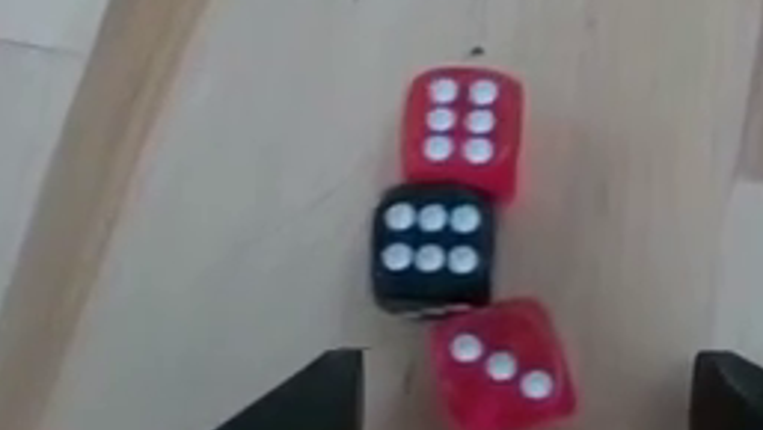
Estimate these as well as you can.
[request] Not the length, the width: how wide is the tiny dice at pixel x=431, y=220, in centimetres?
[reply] About 1.3 centimetres across.
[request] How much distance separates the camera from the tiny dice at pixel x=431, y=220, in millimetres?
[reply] I'd say 108 millimetres.
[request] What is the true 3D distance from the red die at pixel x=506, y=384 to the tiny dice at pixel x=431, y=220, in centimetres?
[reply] Approximately 2.0 centimetres.
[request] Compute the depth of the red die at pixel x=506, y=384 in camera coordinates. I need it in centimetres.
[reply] 10.4 centimetres, roughly.
